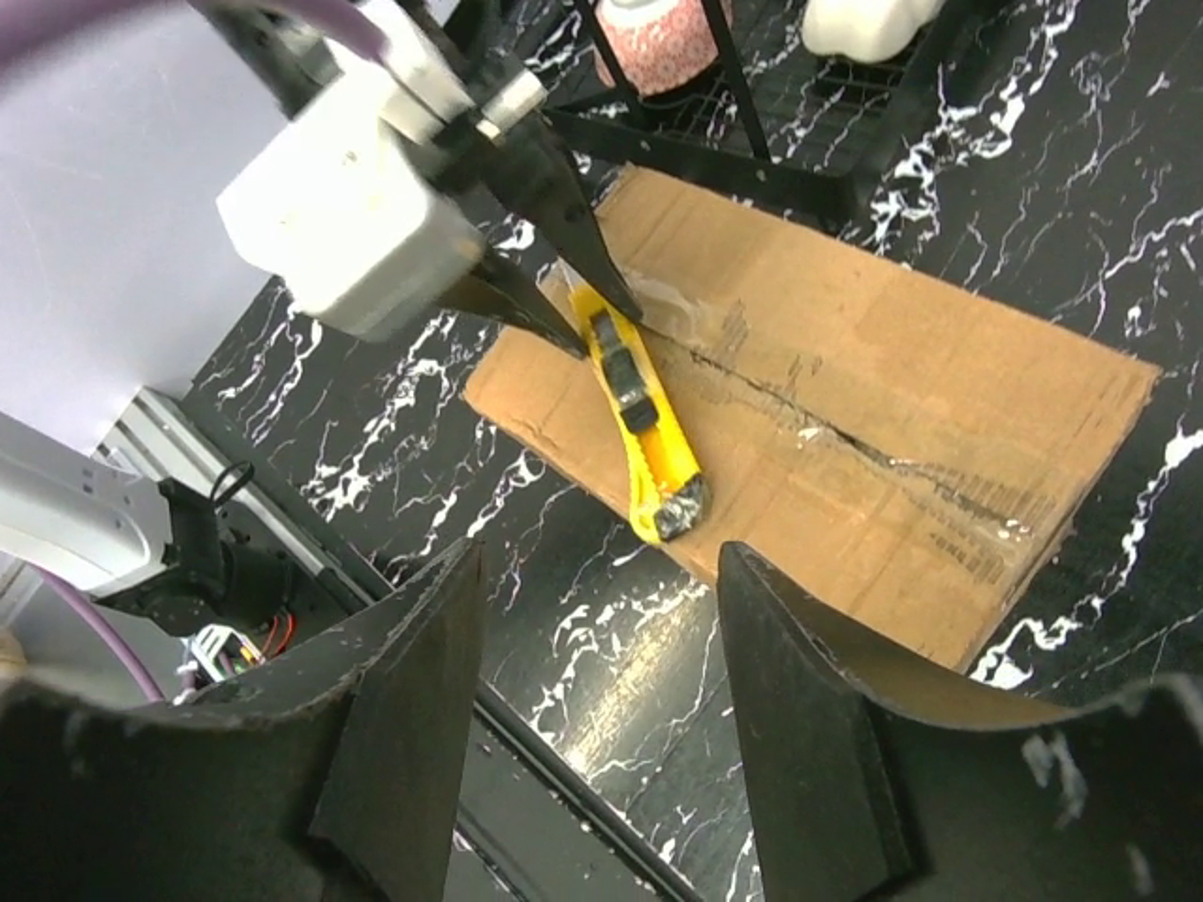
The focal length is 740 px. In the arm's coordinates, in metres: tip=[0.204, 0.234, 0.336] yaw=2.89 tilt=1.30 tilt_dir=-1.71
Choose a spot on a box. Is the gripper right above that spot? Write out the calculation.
Box: pixel (905, 436)
Where the gripper would land: (822, 693)
Error right in the image ≈ 0.064 m
Error up in the image ≈ 0.073 m
Image right, in the arm's axes = (cos(yaw), sin(yaw)) = (cos(2.89), sin(2.89)) = (-0.969, 0.249)
Image up, in the arm's axes = (-sin(yaw), cos(yaw)) = (-0.249, -0.969)
Move = error right · image right + error up · image up = 0.064 · (-0.969, 0.249) + 0.073 · (-0.249, -0.969) = (-0.080, -0.055) m
Target = tip + move = (0.204, 0.234) + (-0.080, -0.055) = (0.124, 0.179) m
Distance to move = √((-0.080)² + (-0.055)²) = 0.097 m
Lined up (within 0.02 m)? 0.097 ≥ 0.02, so no
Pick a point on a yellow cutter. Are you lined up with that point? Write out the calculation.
Yellow cutter: pixel (670, 498)
Where the gripper would land: (822, 693)
Error right in the image ≈ -0.025 m
Error up in the image ≈ 0.059 m
Image right, in the arm's axes = (cos(yaw), sin(yaw)) = (cos(2.89), sin(2.89)) = (-0.969, 0.249)
Image up, in the arm's axes = (-sin(yaw), cos(yaw)) = (-0.249, -0.969)
Move = error right · image right + error up · image up = -0.025 · (-0.969, 0.249) + 0.059 · (-0.249, -0.969) = (0.010, -0.063) m
Target = tip + move = (0.204, 0.234) + (0.010, -0.063) = (0.214, 0.171) m
Distance to move = √(0.010² + (-0.063)²) = 0.064 m
Lined up (within 0.02 m)? 0.064 ≥ 0.02, so no
